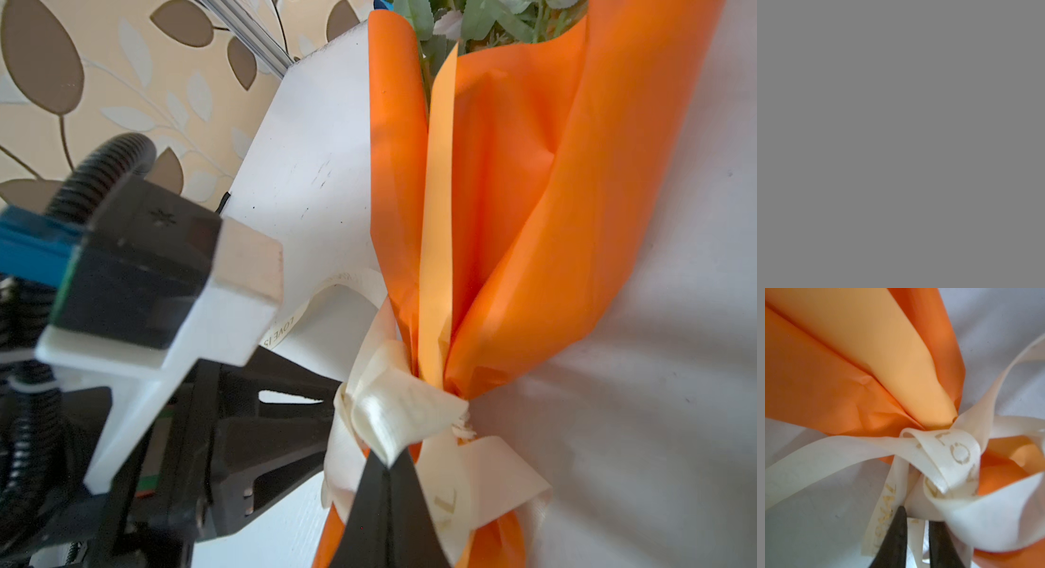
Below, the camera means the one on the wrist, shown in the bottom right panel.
To center the cream lettered ribbon @ (952, 457) on the gripper's axis, what sideways and vertical motion is required?
Answer: 1.7 centimetres to the right, 4.2 centimetres up.
